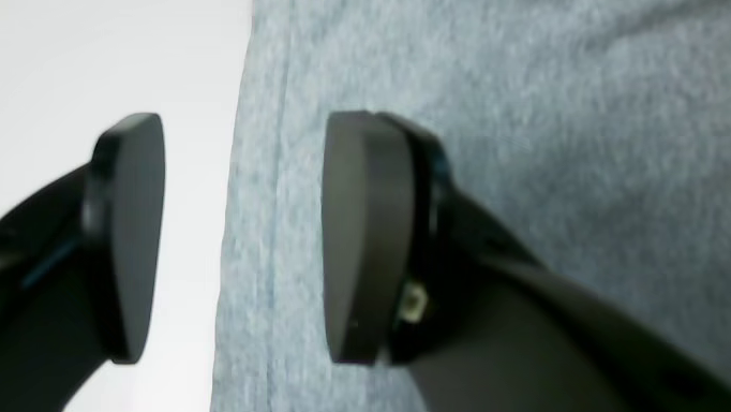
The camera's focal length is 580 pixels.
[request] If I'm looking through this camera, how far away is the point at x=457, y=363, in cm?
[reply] 9.2 cm
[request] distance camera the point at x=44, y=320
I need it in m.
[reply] 0.074 m
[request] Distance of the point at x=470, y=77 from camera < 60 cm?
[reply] yep
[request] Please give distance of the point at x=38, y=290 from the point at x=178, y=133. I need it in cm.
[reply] 20.6 cm
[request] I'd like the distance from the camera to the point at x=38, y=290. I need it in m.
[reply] 0.071 m
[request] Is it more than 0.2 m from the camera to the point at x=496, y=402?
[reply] nope
